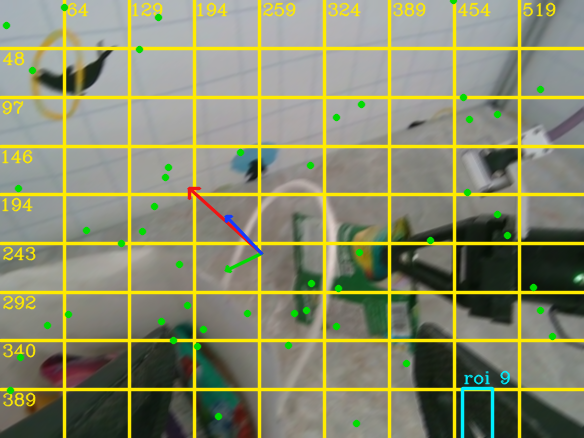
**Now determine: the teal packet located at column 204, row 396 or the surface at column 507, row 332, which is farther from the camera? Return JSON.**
{"value": "surface at column 507, row 332"}

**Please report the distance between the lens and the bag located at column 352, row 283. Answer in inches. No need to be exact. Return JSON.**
{"value_in": 14}

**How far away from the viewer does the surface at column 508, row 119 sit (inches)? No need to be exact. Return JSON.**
{"value_in": 32}

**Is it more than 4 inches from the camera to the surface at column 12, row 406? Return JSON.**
{"value": true}

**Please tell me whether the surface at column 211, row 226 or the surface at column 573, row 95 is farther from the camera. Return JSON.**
{"value": "surface at column 573, row 95"}

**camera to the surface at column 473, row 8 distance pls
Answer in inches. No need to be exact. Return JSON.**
{"value_in": 26}

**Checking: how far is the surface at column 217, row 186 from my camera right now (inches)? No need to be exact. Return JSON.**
{"value_in": 26}

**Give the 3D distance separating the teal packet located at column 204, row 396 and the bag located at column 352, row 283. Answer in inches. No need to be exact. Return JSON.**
{"value_in": 7}

